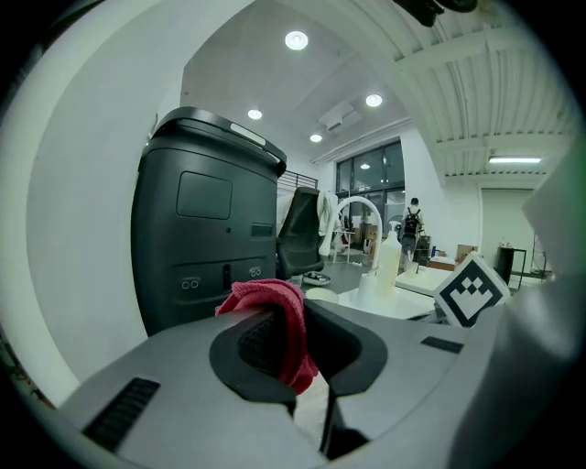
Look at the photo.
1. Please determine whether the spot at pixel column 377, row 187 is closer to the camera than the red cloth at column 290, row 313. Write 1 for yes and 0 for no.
0
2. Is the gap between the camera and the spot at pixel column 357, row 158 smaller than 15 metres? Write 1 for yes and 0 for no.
1
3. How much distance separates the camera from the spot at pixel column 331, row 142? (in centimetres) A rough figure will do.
626 centimetres.
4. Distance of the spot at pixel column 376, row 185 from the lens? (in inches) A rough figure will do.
213 inches.
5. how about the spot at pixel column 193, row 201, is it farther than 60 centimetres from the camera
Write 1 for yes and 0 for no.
0
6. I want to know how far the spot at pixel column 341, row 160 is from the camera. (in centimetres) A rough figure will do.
685 centimetres.
